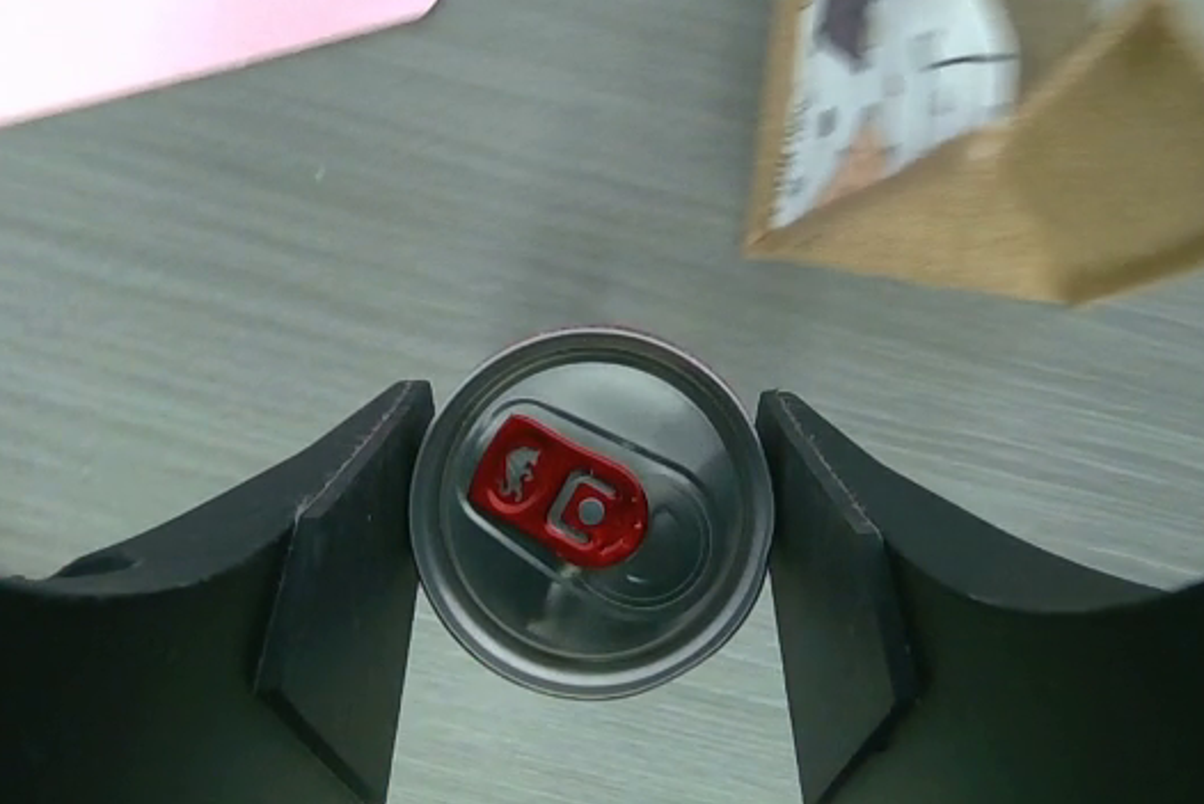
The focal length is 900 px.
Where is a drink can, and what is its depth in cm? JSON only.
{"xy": [593, 500], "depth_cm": 12.1}
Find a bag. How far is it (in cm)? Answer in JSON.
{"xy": [1035, 179], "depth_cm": 29.9}
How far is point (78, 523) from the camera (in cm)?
34.1
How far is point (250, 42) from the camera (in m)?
0.357
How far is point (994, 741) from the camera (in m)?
0.060
